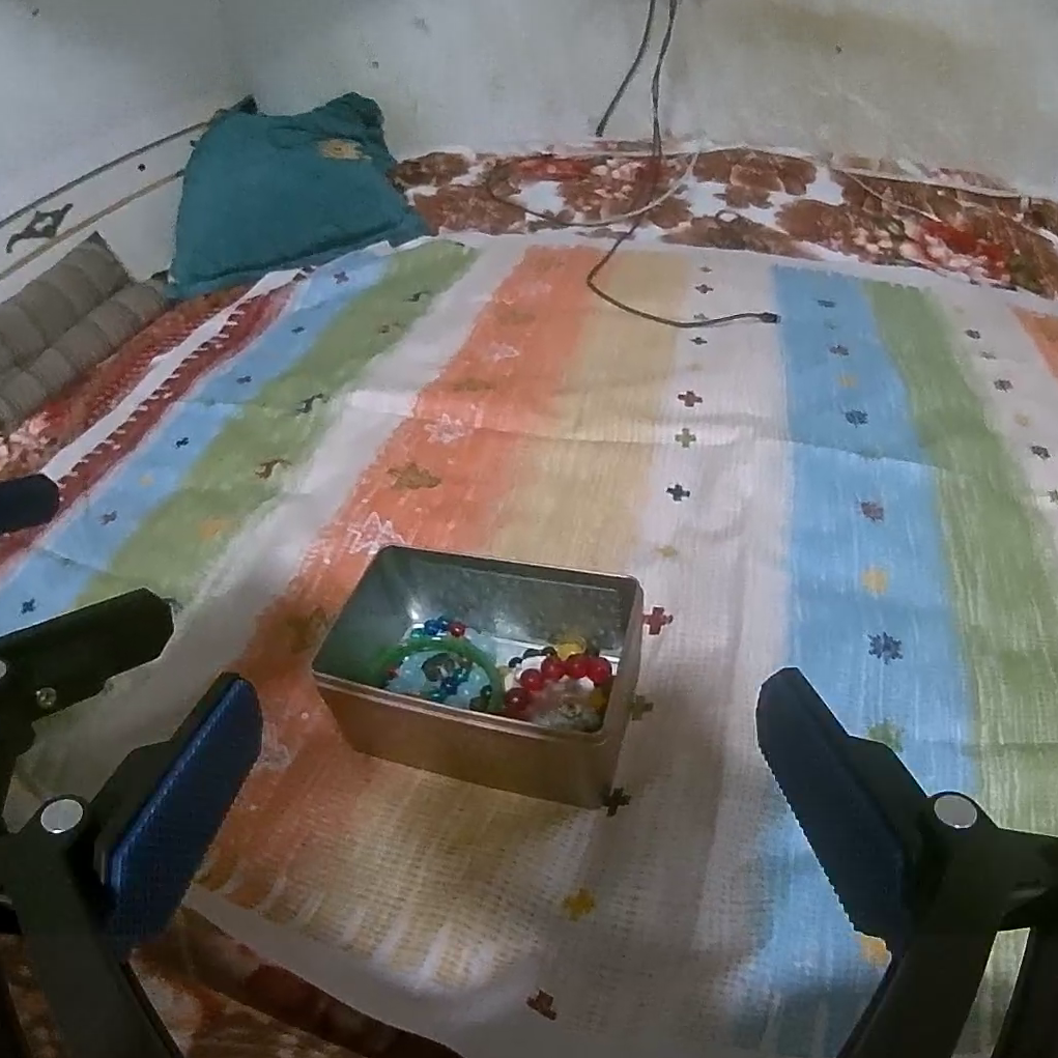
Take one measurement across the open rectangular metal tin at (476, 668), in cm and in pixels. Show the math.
Real span ≈ 11.2 cm
Edges: (461, 781), (491, 559)
Apparent span = √((491 - 461)² + (781 - 559)²) = 224 px
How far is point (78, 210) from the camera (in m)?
0.82
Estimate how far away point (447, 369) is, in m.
0.59
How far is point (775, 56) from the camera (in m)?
0.80
